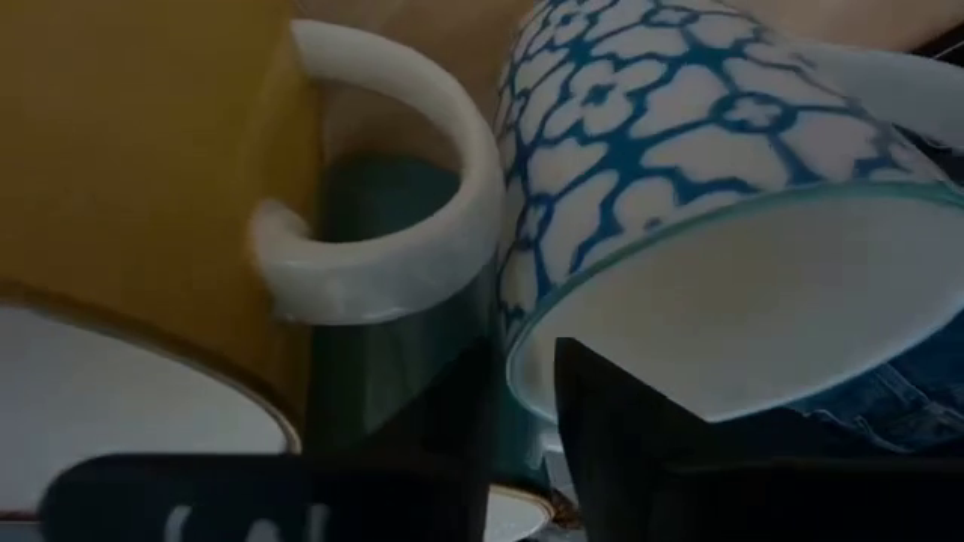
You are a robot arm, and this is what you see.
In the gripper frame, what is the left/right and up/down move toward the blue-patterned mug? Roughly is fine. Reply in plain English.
2 centimetres to the right and 4 centimetres up, then it's aligned.
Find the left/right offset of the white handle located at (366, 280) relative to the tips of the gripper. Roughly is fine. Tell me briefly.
3 centimetres to the left or so.
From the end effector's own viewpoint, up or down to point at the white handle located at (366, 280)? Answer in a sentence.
Camera frame says up.
